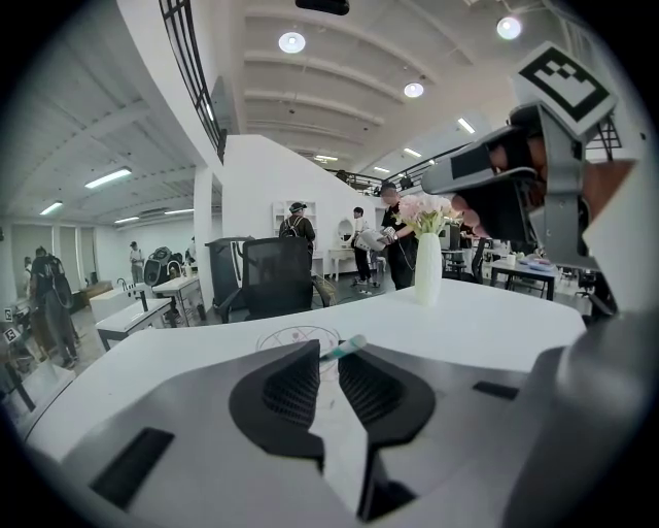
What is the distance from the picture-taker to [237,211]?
317.8cm

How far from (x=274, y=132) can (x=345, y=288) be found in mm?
7561

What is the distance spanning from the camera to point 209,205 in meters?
2.338

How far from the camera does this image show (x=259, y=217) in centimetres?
333.9

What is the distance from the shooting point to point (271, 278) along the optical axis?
1.077 metres

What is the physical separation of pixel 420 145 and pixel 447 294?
8.788 m

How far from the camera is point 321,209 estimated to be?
12.704ft

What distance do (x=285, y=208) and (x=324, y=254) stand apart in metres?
1.503

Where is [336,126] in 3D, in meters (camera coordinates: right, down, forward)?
(0.347, -6.264, 5.733)

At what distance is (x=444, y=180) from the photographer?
12.6 centimetres

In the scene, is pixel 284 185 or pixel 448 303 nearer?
pixel 448 303

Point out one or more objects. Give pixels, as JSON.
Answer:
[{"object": "straw", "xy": [346, 348]}]

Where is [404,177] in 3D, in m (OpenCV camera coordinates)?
(3.215, -3.659, 5.764)

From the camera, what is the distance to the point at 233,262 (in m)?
2.105

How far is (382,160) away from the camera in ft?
24.407

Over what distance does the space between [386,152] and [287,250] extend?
25.544 feet

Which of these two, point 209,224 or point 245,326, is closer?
point 245,326

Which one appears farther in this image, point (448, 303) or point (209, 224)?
point (209, 224)
